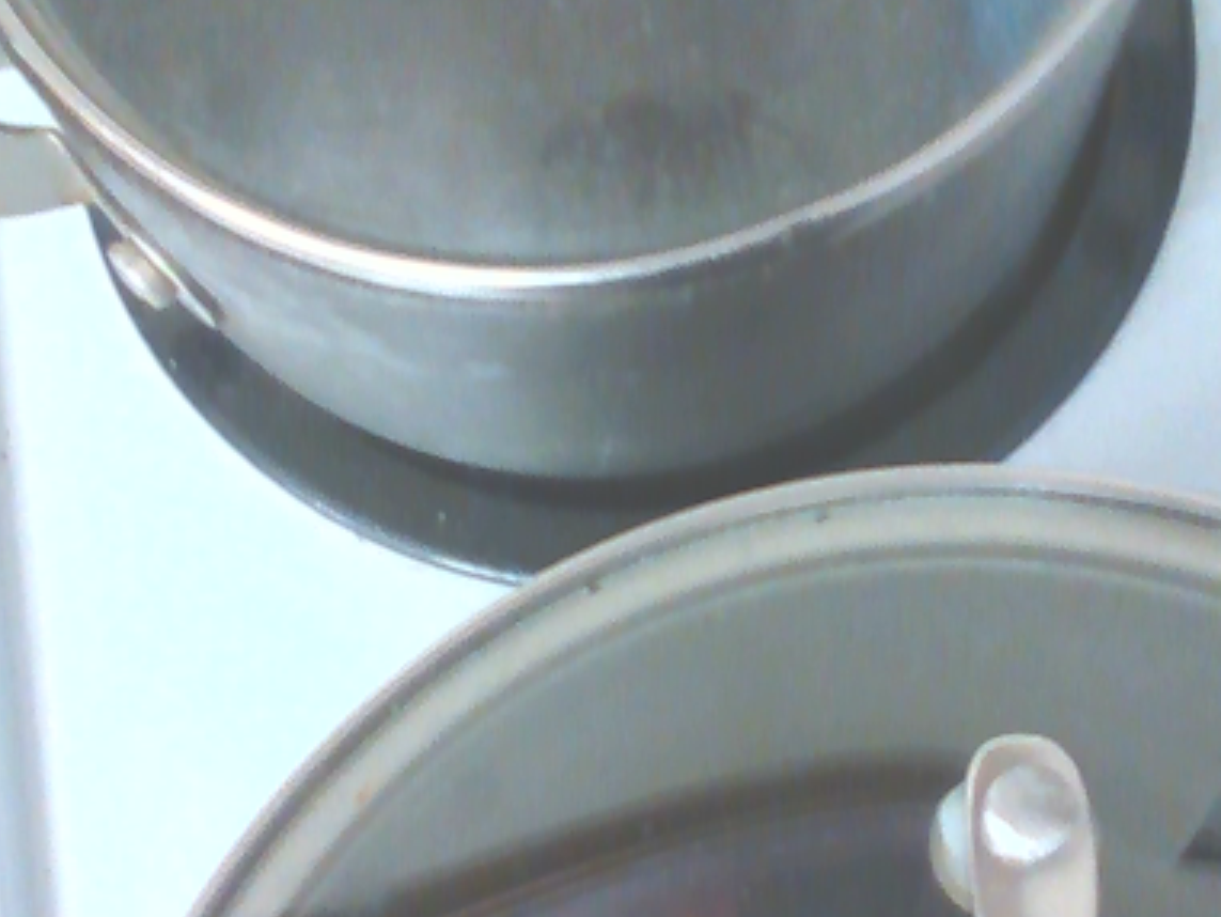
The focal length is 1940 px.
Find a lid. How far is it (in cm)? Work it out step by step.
Pixel: (565, 43)
Edges: (17, 43), (1046, 43)
Apparent size = 1046 − 17 = 1029 px
Actual size ≈ 13.0 cm
Distance from the camera = focal length × actual size / apparent size = 1940 × 13.0 / 1029 = 24.5 cm
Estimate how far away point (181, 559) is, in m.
0.330
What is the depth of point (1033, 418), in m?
0.328
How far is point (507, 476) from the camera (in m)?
0.318
